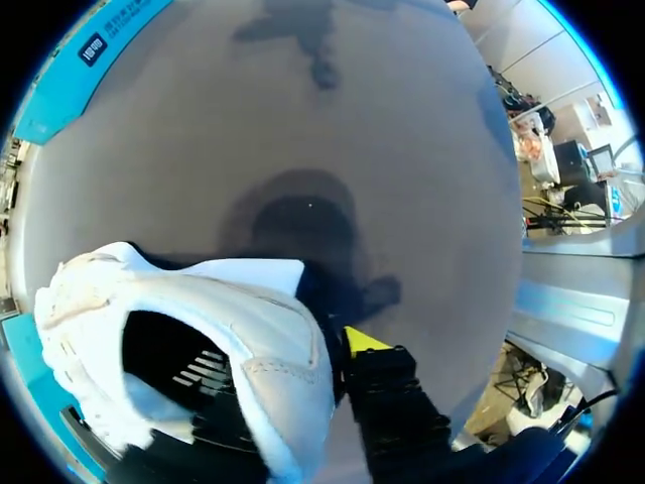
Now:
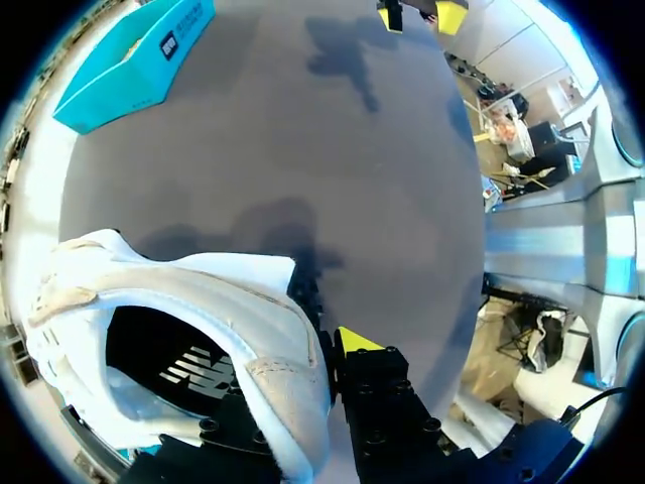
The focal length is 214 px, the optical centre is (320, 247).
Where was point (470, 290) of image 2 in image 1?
[462, 404]
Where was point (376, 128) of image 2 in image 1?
[322, 118]
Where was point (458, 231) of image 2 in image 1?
[467, 328]
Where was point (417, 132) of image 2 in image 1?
[418, 128]
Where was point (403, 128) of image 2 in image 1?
[387, 118]
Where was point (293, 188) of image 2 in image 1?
[151, 247]
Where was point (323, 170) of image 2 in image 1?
[193, 216]
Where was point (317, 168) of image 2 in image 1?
[186, 212]
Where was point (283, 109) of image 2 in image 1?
[168, 105]
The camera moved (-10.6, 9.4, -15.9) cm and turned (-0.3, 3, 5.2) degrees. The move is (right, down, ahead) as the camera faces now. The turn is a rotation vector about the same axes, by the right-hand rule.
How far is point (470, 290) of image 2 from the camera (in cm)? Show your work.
In image 1: (462, 404)
Lens distortion: too large to triangulate
Depth by eye ≈ 33.6 cm
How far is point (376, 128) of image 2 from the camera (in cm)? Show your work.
In image 1: (322, 118)
Lens distortion: too large to triangulate
Depth by eye ≈ 30.3 cm
